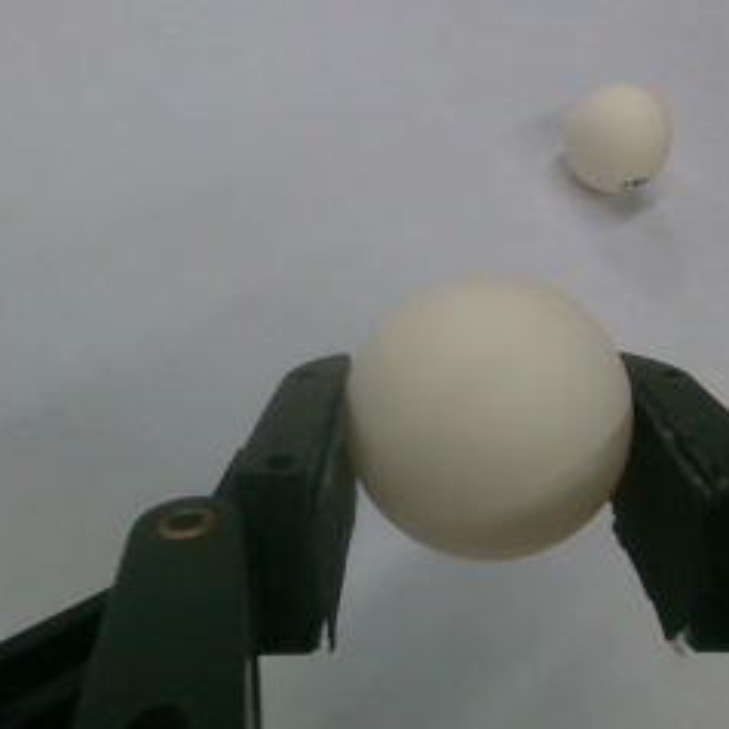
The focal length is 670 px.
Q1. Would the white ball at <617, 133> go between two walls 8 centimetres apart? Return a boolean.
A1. true

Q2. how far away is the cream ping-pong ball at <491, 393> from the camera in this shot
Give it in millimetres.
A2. 66

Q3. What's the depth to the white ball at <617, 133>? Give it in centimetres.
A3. 23.9

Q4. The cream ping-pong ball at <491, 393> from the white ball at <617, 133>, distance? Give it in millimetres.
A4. 204

